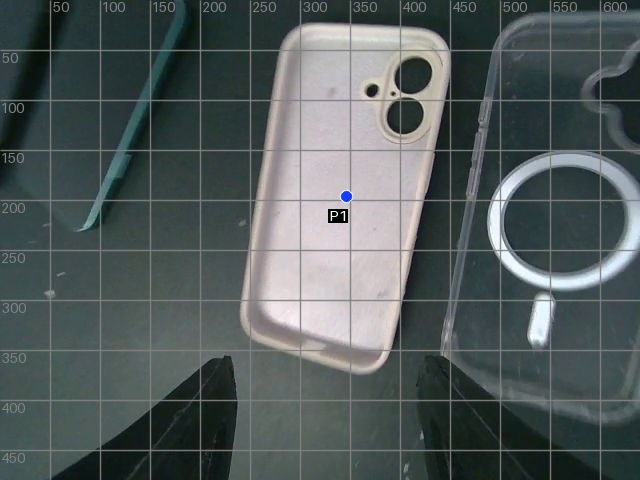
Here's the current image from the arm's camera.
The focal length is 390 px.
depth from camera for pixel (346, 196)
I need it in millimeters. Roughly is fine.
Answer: 181 millimetres
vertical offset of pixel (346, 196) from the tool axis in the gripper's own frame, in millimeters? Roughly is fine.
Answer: up 11 millimetres
